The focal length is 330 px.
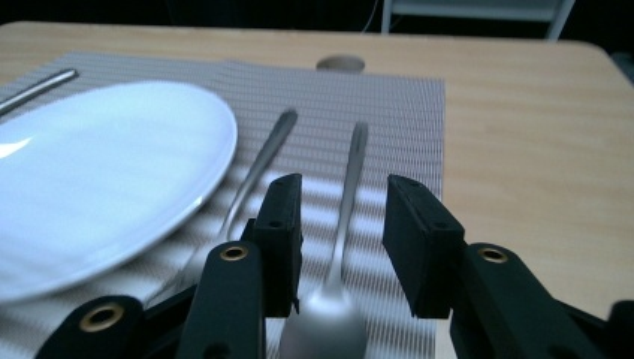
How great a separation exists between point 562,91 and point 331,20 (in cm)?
179.5

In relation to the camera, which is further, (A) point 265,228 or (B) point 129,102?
(B) point 129,102

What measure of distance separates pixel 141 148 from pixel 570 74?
1.214 feet

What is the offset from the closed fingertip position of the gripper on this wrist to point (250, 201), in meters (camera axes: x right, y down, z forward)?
(-0.050, 0.007, 0.089)

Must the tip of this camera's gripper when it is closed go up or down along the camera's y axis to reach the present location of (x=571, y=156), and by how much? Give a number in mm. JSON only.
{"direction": "up", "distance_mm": 22}

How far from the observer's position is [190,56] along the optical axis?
370 mm

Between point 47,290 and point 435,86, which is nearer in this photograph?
point 47,290

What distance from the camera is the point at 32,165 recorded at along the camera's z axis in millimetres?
236

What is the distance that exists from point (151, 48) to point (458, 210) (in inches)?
15.46

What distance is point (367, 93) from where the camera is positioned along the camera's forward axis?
0.28m

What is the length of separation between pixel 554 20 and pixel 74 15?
6.245 ft

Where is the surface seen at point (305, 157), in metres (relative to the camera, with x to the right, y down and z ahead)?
(-0.007, -0.015, 0.228)

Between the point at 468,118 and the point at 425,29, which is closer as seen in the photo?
the point at 468,118

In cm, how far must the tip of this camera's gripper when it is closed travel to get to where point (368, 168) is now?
10.8

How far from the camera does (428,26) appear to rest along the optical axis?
5.897 ft

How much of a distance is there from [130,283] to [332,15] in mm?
1945

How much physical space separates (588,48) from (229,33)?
398mm

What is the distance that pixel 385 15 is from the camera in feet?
5.01

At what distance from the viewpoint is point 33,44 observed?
1.416 ft

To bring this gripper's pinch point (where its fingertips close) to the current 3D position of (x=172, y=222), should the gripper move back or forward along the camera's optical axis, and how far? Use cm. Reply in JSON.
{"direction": "forward", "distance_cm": 5.8}

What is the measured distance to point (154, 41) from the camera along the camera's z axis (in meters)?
0.41

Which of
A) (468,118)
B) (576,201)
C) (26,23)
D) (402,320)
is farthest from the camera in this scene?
(26,23)

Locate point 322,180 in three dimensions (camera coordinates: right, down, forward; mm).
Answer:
(4, 1, 211)

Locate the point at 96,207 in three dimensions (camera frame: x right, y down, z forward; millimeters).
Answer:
(-138, 17, 202)

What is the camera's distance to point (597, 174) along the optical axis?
201 mm

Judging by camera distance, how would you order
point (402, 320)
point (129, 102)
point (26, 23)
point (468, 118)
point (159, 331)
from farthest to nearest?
point (26, 23), point (129, 102), point (468, 118), point (402, 320), point (159, 331)

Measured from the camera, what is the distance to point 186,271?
0.17m
